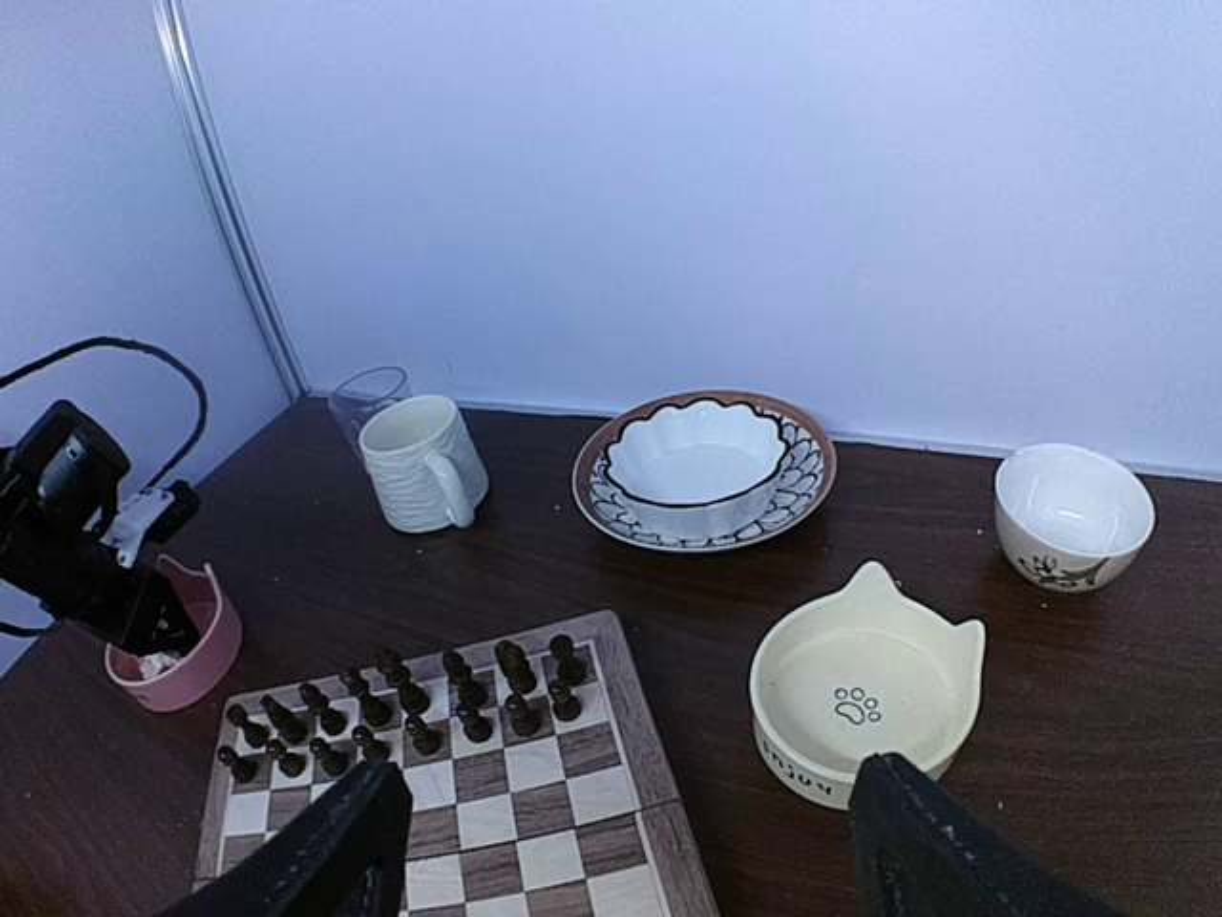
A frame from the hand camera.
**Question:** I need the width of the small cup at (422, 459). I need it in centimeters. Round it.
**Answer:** 9 centimeters

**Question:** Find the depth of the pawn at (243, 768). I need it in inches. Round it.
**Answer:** 13 inches

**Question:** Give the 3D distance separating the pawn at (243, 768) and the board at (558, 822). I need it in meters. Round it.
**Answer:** 0.20 meters

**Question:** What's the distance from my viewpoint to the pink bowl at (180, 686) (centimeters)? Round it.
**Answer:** 39 centimeters

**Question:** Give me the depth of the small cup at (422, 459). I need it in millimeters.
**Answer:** 506 millimeters

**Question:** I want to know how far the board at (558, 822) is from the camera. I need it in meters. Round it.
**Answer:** 0.29 meters

